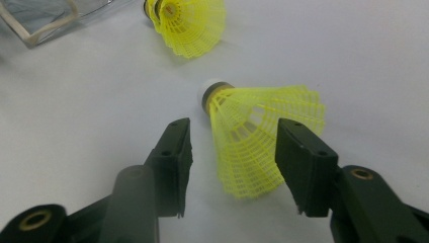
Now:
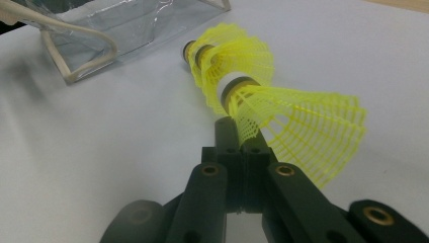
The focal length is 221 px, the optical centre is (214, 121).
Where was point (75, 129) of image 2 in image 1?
[42, 84]
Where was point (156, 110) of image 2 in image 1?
[121, 62]
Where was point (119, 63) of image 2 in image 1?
[81, 25]
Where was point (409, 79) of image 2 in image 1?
[343, 17]
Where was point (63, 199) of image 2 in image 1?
[37, 141]
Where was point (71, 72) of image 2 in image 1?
[30, 34]
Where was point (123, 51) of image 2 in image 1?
[85, 12]
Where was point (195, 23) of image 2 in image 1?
out of view
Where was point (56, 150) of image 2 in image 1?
[25, 104]
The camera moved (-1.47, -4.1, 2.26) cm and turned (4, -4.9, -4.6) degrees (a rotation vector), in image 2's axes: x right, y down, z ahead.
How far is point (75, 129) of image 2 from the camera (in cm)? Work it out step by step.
Same point in image 1: (42, 84)
Lens distortion: small
With the camera's turn undone = (42, 84) rotated by (-4, 4.9, 4.6) degrees = (75, 89)
Shift in y = 89 - 129 = -40 px
Pixels from centre = 89 - 121 = -32 px
Depth = (focal length * move down - pixels from centre * move ahead) / shift = (221 * (-4.1) - (-32) * 2.26) / (-40) = (-906.1 - (-72.32)) / (-40) = -833.78 / (-40) = 20.8 cm
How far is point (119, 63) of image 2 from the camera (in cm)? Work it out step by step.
Same point in image 1: (81, 25)
Lens distortion: small
With the camera's turn undone = (81, 25) rotated by (-4, 4.9, 4.6) degrees = (116, 38)
Shift in y = 38 - 63 = -25 px
Pixels from centre = 38 - 121 = -83 px
Depth = (focal length * move down - pixels from centre * move ahead) / shift = (221 * (-4.1) - (-83) * 2.26) / (-25) = (-906.1 - (-187.58)) / (-25) = -718.52 / (-25) = 28.7 cm
